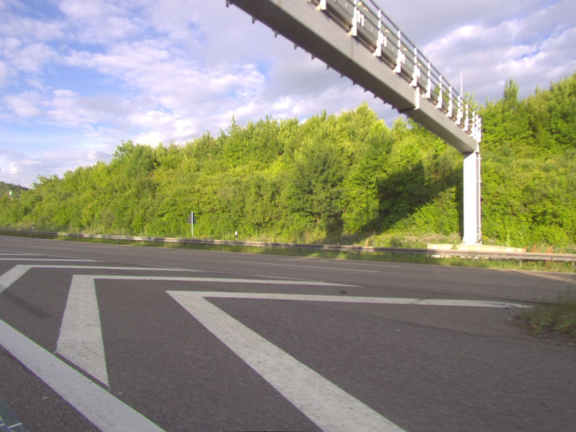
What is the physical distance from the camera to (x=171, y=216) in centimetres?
3574

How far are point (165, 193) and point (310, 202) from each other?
21.7m

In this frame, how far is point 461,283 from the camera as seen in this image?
9.55m

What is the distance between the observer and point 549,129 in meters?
31.0

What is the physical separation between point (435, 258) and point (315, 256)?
6.69m

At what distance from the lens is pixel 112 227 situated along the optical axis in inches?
1646

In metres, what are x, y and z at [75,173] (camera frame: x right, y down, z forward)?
(-43.45, -8.47, 71.22)

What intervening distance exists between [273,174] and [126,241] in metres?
16.6

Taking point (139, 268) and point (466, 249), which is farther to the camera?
point (466, 249)

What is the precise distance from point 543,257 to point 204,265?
15.2 meters

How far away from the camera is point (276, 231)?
99.4 ft

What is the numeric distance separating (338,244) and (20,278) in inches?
788

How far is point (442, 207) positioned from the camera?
2533cm

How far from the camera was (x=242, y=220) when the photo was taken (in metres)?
31.8

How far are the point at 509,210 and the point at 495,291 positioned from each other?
1761 centimetres

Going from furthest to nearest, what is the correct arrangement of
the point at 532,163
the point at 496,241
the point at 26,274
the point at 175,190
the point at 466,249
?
the point at 175,190 → the point at 532,163 → the point at 496,241 → the point at 466,249 → the point at 26,274

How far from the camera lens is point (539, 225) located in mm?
22124

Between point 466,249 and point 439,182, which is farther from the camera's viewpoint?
point 439,182

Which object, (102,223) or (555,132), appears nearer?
(555,132)

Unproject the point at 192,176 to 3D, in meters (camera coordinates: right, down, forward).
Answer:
(-10.77, -4.31, 40.08)

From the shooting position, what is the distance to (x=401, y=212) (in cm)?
2653

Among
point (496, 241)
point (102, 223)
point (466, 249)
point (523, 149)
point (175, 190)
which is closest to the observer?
point (466, 249)

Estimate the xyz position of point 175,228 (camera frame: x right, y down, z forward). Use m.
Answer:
(-11.17, 1.19, 34.95)
